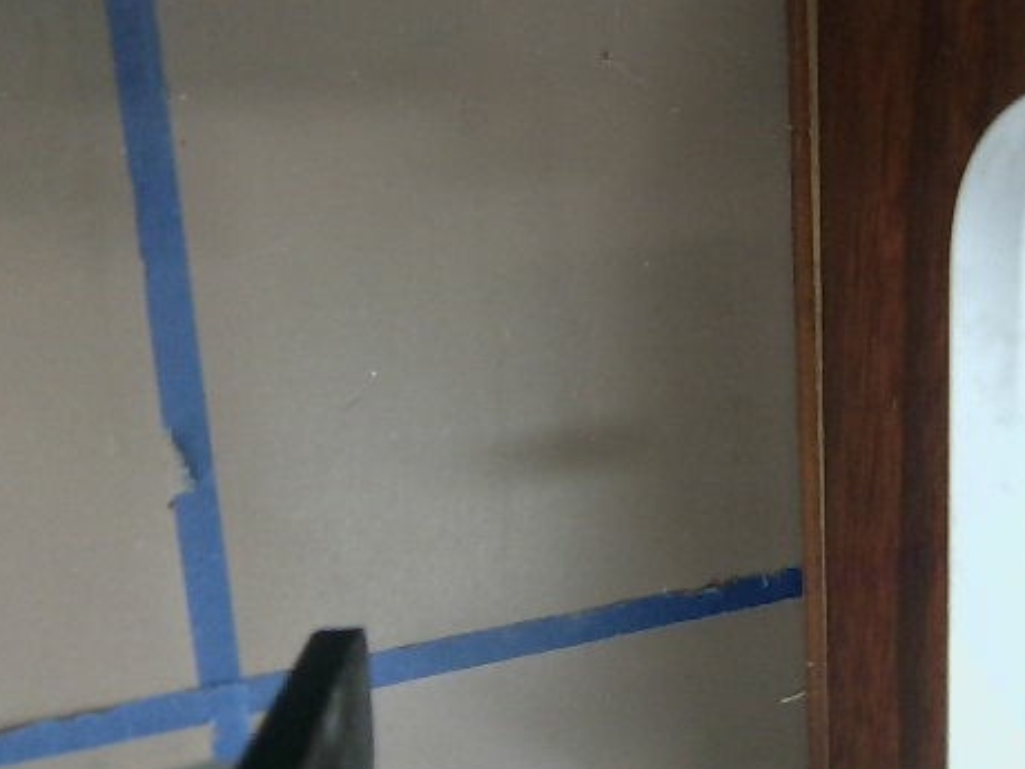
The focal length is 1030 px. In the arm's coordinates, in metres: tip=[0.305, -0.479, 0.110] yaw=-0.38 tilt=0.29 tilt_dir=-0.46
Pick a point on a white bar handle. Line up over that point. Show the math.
White bar handle: at (1019, 400)
Going straight down, the gripper lands at: (522, 444)
Offset right in the image ≈ 0.032 m
Offset up in the image ≈ 0.045 m
Image right, in the arm's axes = (cos(yaw), sin(yaw)) = (cos(-0.38), sin(-0.38)) = (0.929, -0.371)
Image up, in the arm's axes = (-sin(yaw), cos(yaw)) = (0.371, 0.929)
Move = offset right * image right + offset up * image up = 0.032 * (0.929, -0.371) + 0.045 * (0.371, 0.929) = (0.046, 0.030) m
Target = tip + move = (0.305, -0.479) + (0.046, 0.030) = (0.351, -0.449) m
Length of the move = sqrt(0.046^2 + 0.030^2) = 0.055 m
Lined up before the move (within 0.02 m)? 0.055 >= 0.02, so no
